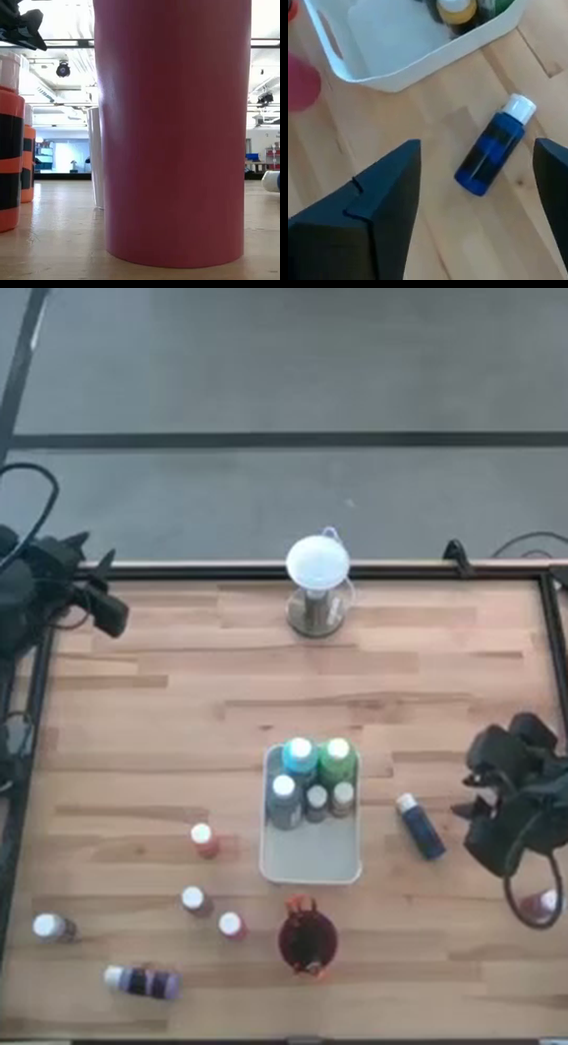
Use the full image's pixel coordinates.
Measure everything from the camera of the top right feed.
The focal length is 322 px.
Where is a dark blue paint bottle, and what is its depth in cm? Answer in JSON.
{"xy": [491, 149], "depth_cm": 28.9}
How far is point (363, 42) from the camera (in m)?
0.364
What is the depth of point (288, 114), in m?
0.364
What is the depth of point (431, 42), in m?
0.351
